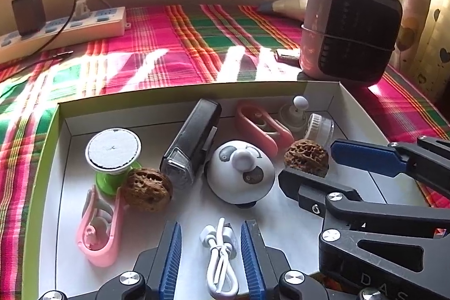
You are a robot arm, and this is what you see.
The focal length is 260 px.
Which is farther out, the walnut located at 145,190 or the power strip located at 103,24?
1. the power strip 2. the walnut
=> 1
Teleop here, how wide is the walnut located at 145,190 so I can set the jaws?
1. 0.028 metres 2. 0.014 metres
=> 1
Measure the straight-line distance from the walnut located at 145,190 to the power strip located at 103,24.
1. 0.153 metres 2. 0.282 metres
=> 2
